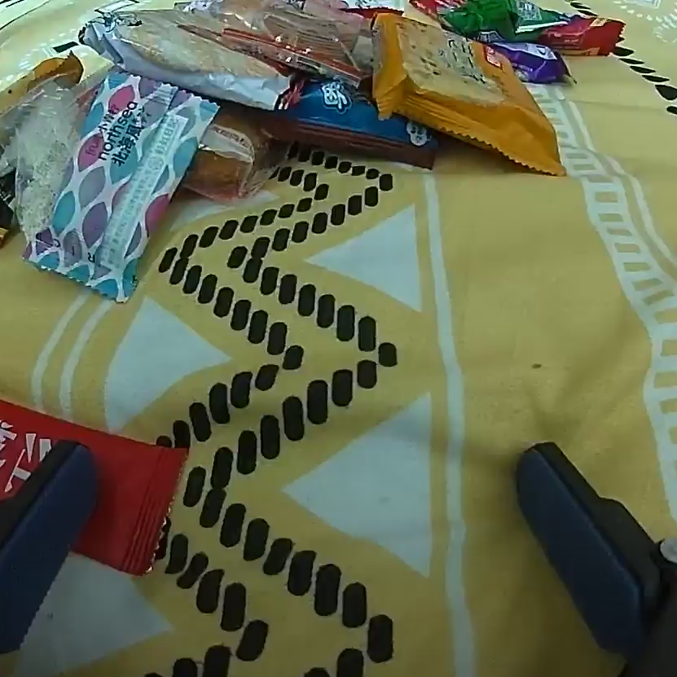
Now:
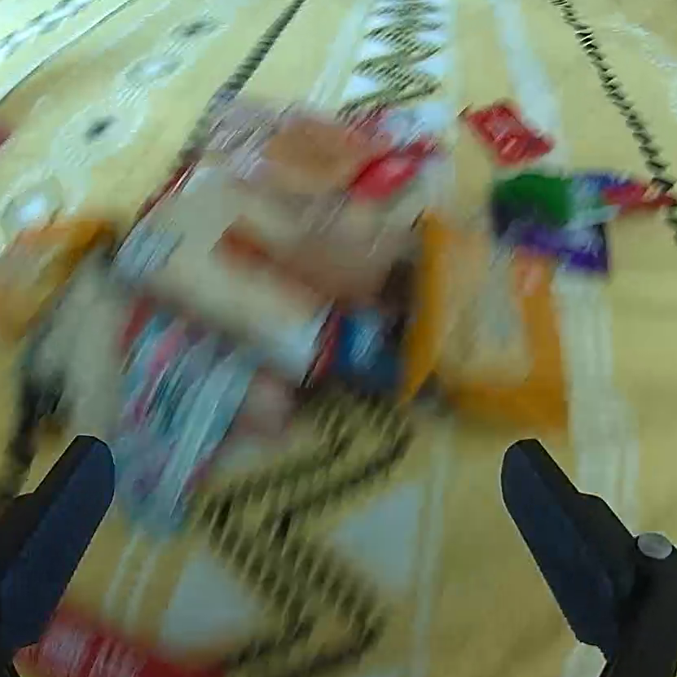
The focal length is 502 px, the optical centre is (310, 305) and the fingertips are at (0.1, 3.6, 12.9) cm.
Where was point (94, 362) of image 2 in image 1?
[46, 144]
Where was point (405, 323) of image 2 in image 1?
[372, 81]
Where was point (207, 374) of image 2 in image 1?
[166, 112]
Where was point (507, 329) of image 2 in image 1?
[477, 74]
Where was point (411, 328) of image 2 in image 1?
[378, 72]
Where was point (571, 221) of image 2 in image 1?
[525, 39]
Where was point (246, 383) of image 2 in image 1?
[209, 119]
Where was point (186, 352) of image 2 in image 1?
[144, 97]
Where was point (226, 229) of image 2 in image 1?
[187, 23]
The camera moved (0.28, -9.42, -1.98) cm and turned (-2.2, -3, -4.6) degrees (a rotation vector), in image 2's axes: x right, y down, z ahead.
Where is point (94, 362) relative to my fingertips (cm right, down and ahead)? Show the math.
In image 1: (46, 144)
Lens distortion: too large to triangulate
Depth by eye ≈ 17.8 cm
Right of the camera ≈ -8.2 cm
Down from the camera ≈ 2.2 cm
From the fingertips = (right, down, depth) - fingertips = (-8.2, 2.2, 17.8) - (0.1, 3.6, 12.9) = (-8.3, -1.4, 4.9) cm
Would closing now pinch that exact spot? no
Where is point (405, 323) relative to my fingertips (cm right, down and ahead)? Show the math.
In image 1: (372, 81)
Lens distortion: noticeable, but triangulation still works here
Without the rotation = (372, 81) rotated by (2.2, 3, 4.6) degrees = (419, 62)
Shift in y = 62 - 323 = -261 px
Pixels from centre = 62 - 305 = -243 px
Depth = (focal length * move down - pixels from centre * move ahead) / shift = (502 * (-9.42) - (-243) * (-1.98)) / (-261) = (-4728.84 - 481.14) / (-261) = -5209.98 / (-261) = 20.0 cm
Right of the camera = (x - centre x) * depth / focal length = (405 - 310) * 20.0 / 502 = 3.8 cm
Down from the camera = (y - centre y) * depth / focal length = (323 - 305) * 20.0 / 502 = 0.7 cm
From the fingertips = (right, down, depth) - fingertips = (3.8, 0.7, 20.0) - (0.1, 3.6, 12.9) = (3.7, -2.9, 7.1) cm
Would closing now pinch that exact spot? no
